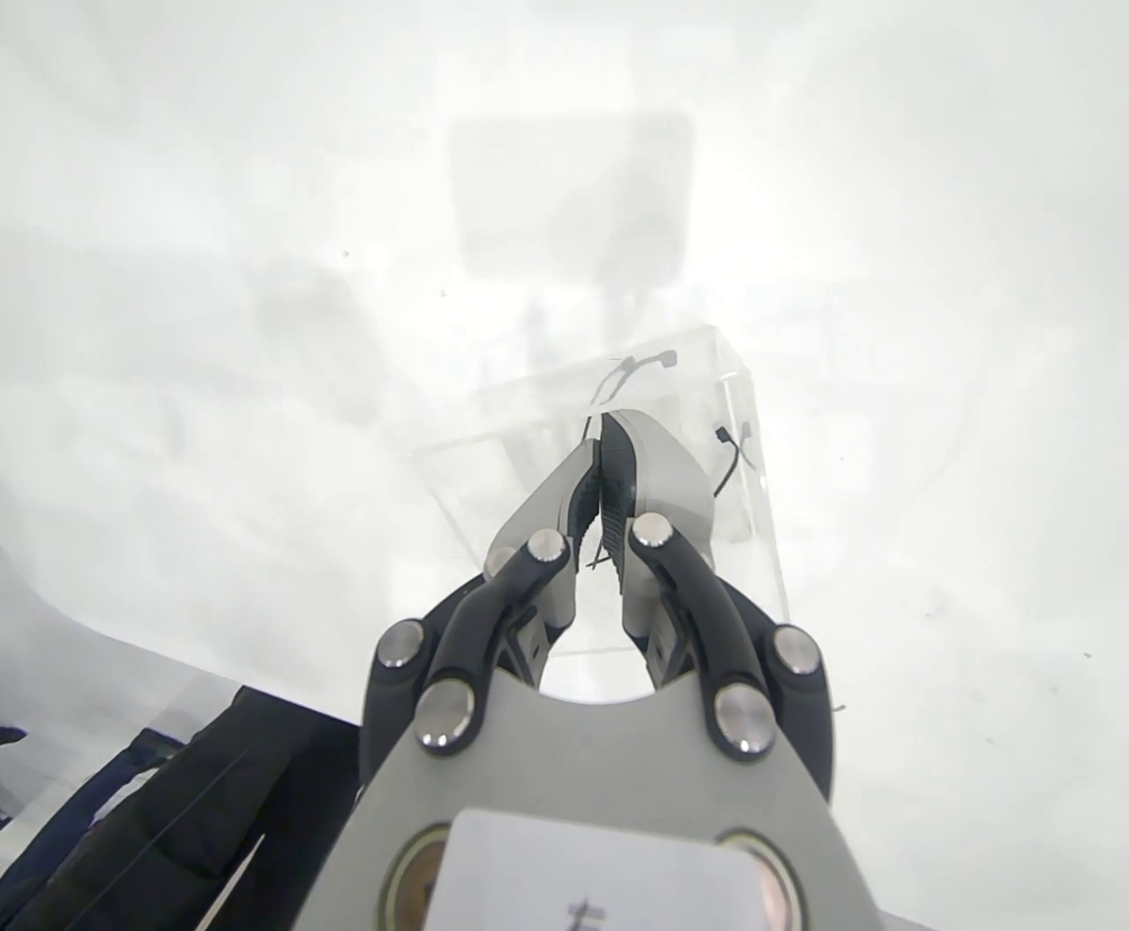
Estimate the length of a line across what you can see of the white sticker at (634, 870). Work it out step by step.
Physical size ≈ 3.7 cm
Opposite edges: (440, 870), (757, 870)
Size in the image = 757 - 440 = 317 px
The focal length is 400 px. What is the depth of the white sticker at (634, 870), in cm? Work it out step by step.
Depth = focal length * physical size / size in the image = 400 * 3.7 / 317 = 4.7 cm
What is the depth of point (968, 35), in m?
0.09
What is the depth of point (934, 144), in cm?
9.7
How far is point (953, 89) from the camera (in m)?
0.09
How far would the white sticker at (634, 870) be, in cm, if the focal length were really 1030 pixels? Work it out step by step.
Depth = focal length * physical size / size in the image = 1030 * 3.7 / 317 = 12.0 cm
